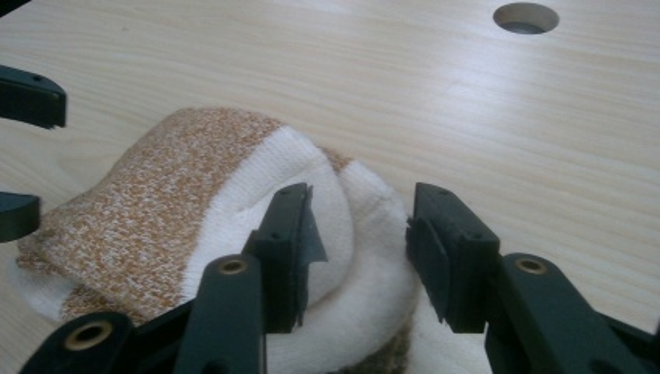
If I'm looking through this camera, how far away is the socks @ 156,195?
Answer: 13.7 centimetres.
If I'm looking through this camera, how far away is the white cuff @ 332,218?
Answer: 10.4 centimetres.
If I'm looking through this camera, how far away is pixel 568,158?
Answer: 19.7 centimetres.
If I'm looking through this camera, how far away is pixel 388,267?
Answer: 10.0 centimetres.
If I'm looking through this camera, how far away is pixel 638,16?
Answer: 26.1 centimetres.
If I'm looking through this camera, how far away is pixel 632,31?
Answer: 25.1 centimetres.
